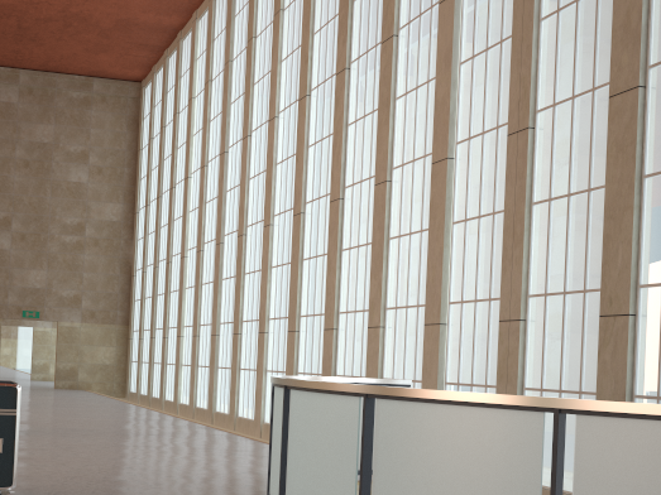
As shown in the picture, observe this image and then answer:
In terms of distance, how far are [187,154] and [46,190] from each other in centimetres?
1456

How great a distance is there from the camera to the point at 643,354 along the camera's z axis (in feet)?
56.5

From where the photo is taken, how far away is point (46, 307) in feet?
197

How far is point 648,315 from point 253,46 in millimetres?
25522

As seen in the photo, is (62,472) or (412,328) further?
(412,328)

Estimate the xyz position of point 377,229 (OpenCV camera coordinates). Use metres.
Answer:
(1.12, -0.43, 27.49)

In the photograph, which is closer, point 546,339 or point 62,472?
point 62,472

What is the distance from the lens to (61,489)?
1547cm

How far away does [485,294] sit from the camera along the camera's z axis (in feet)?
72.8

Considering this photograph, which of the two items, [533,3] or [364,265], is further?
[364,265]

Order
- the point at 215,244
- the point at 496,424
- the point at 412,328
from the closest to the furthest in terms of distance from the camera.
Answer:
the point at 496,424 < the point at 412,328 < the point at 215,244

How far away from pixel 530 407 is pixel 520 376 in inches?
451

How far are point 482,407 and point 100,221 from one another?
54.0 m

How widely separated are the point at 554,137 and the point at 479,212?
287 cm

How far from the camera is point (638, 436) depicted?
8545 millimetres

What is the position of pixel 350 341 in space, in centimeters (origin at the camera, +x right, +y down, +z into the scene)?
(52, 244, 2899)

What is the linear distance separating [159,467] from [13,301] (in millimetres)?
42682

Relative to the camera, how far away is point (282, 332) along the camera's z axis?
114 ft

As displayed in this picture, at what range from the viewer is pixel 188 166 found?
161 ft

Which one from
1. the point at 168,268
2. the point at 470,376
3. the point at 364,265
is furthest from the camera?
the point at 168,268

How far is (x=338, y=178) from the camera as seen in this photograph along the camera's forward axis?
100.0 feet

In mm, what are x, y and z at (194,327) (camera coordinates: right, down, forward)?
(-5644, 3311, 45911)

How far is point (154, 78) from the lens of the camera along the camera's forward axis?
194 feet
